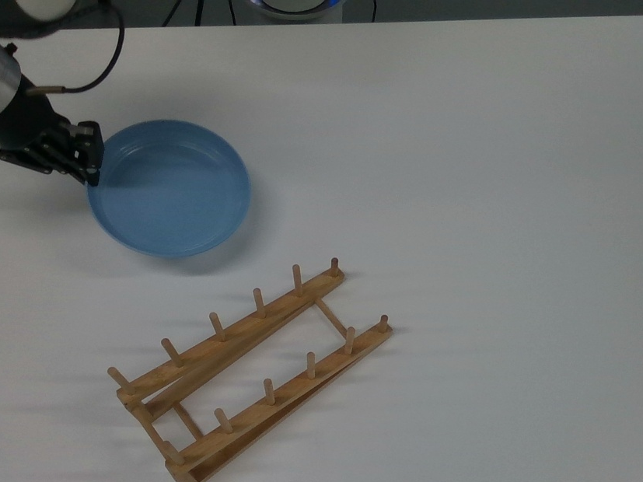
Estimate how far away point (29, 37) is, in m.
0.604
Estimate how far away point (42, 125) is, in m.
0.730
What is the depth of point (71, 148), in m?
0.800
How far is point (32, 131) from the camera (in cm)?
72.4
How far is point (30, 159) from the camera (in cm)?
80.9
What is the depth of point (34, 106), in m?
0.716
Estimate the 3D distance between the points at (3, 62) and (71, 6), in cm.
12.1
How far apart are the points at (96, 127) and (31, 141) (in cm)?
7.2
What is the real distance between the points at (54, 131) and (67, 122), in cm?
1.9
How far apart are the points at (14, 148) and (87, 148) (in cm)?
7.5
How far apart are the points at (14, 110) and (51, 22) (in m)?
0.143
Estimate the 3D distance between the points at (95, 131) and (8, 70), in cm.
11.5
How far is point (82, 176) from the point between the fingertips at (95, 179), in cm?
2.1
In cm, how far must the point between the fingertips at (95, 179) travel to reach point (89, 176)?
2.6
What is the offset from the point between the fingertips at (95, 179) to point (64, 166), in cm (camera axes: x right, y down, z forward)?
-1.9, -0.8, -4.6
